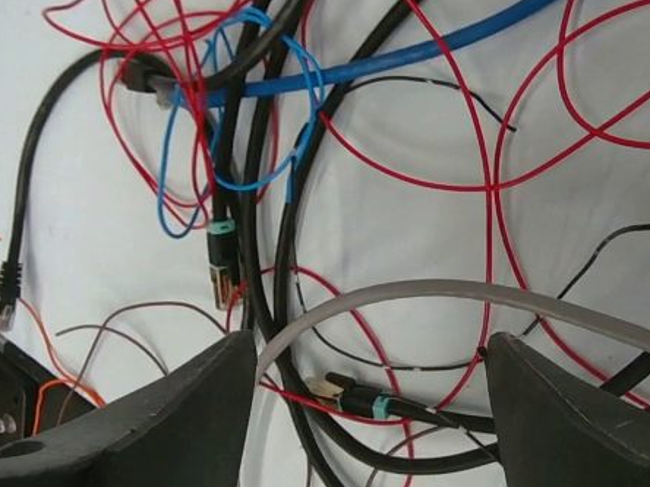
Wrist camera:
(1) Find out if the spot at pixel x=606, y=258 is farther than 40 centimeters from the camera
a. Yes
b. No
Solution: b
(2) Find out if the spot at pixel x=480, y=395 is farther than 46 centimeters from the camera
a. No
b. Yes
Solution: a
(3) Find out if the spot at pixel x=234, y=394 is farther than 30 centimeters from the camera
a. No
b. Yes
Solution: a
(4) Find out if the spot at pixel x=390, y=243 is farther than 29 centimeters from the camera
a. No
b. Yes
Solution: a
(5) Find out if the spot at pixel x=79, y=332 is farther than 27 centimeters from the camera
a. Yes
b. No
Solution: a
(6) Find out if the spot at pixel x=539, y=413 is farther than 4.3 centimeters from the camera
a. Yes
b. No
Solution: a
